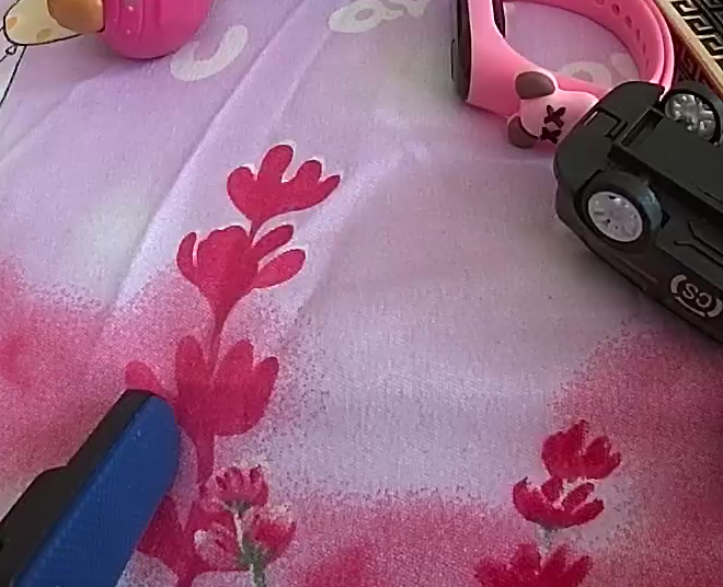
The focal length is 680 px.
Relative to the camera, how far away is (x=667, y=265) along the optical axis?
9.9 centimetres

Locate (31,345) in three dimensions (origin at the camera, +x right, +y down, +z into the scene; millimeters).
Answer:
(-67, 12, 125)

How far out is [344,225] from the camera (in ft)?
0.427

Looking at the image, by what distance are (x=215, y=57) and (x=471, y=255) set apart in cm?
8.7

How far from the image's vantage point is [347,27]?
0.526 ft

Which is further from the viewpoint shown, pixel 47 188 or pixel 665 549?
pixel 47 188

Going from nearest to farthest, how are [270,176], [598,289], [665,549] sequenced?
[665,549] < [598,289] < [270,176]

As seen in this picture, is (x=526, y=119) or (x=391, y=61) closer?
(x=526, y=119)

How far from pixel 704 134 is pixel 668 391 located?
0.151 ft

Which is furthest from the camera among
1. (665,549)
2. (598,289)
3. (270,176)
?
(270,176)

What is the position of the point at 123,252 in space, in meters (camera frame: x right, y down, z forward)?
(-0.050, -0.007, 0.134)

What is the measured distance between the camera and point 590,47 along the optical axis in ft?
0.487

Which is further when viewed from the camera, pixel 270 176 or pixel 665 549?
pixel 270 176

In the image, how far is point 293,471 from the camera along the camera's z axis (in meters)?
0.108

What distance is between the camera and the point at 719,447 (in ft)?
0.322

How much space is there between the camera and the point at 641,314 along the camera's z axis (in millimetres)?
112

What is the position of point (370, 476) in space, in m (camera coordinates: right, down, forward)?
(0.001, 0.030, 0.106)

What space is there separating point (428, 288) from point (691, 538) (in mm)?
63

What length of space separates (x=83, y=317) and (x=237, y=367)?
3.5cm

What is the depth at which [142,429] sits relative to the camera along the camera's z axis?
103 millimetres

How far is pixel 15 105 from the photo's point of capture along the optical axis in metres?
0.163

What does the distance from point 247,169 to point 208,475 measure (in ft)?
0.212

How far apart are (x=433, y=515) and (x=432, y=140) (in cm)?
7.6
